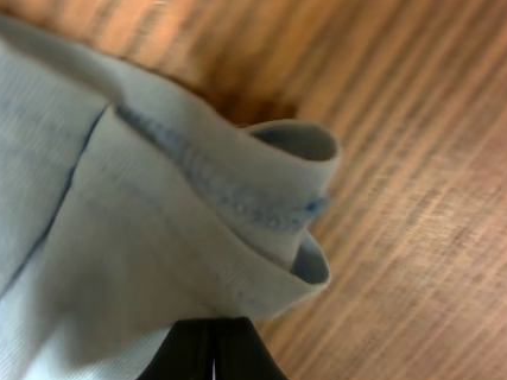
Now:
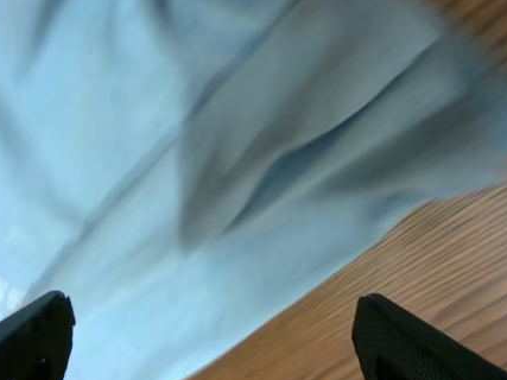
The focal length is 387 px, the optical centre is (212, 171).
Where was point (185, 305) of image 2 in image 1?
out of view
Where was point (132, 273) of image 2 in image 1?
out of view
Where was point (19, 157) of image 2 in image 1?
out of view
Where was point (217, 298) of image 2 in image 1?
out of view
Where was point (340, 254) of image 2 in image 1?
out of view
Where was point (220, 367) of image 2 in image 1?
out of view
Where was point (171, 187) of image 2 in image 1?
out of view
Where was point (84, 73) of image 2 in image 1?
out of view
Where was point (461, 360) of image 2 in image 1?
on the gripper
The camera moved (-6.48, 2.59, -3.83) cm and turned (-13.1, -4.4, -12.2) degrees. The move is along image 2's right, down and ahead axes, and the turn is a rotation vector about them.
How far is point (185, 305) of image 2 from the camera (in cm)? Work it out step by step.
Same point in image 1: out of view, so can't triangulate
Depth ≈ 21.0 cm
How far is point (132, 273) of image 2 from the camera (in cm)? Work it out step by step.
Same point in image 1: out of view, so can't triangulate
Depth ≈ 20.6 cm
